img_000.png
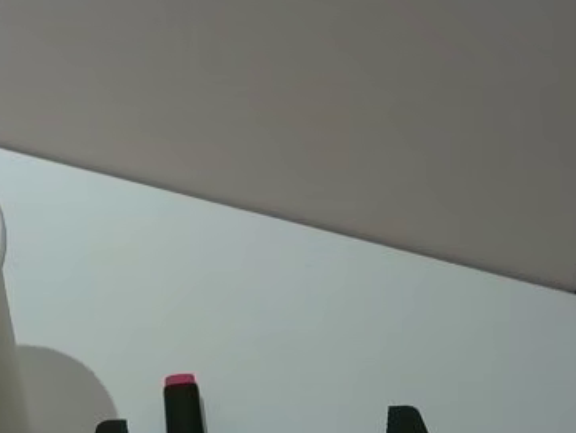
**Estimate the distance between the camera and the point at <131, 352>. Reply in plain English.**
About 10.7 inches from the camera.

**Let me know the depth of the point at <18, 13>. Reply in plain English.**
I'd say 11.9 inches.

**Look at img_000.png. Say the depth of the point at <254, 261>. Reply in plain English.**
Somewhere near 12.2 inches.

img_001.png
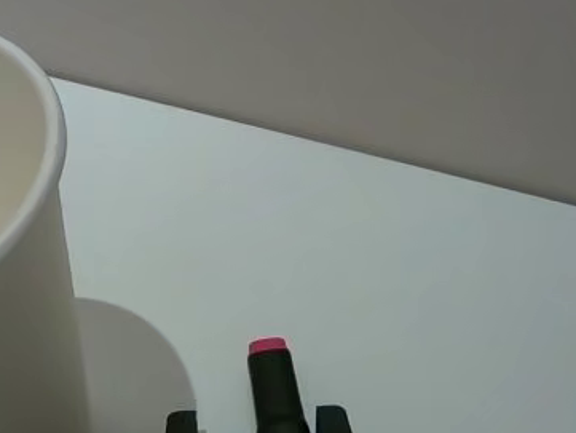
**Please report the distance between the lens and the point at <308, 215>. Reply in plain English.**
10.0 inches from the camera.

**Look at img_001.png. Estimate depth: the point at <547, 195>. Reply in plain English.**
Approximately 10.8 inches.

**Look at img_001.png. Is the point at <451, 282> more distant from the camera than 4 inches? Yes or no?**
Yes

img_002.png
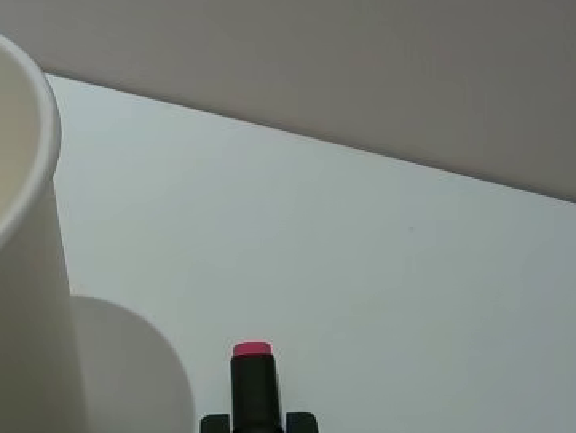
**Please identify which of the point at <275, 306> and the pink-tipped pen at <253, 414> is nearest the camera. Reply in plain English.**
The pink-tipped pen at <253, 414>.

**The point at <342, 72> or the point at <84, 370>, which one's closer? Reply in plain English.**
It's the point at <84, 370>.

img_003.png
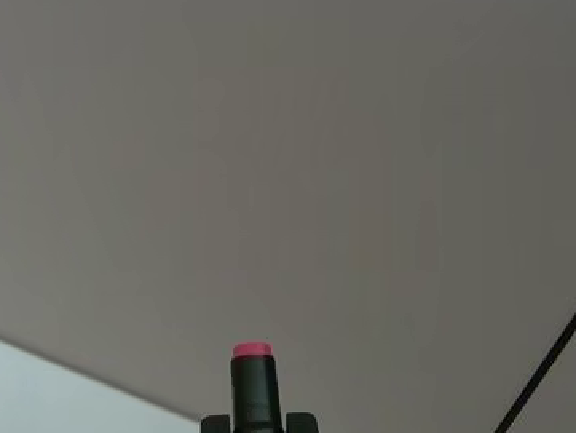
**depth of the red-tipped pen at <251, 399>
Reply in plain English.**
6.0 inches or so.

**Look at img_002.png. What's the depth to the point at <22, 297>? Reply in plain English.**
Depth: 3.8 inches.

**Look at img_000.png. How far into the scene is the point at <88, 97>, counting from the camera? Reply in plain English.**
Roughly 12.7 inches from the viewpoint.

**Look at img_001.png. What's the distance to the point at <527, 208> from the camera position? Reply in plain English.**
Approximately 10.3 inches.

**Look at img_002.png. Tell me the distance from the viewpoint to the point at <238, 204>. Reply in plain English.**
10.1 inches.

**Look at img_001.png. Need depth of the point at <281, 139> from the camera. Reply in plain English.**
Approximately 11.1 inches.

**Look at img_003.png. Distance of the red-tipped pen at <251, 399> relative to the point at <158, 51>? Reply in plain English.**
I'd say 6.2 inches.

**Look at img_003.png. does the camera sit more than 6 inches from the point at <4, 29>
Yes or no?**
Yes

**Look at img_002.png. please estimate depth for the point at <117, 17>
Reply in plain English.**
It's about 11.1 inches away.

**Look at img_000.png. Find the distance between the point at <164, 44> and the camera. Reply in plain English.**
Approximately 11.4 inches.

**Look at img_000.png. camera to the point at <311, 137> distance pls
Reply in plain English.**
11.8 inches from the camera.

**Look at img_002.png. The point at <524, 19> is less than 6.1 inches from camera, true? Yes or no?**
No

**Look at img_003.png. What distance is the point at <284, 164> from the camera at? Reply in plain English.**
About 10.4 inches.

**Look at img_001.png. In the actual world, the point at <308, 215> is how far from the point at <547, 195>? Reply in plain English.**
Best guess: 4.1 inches.

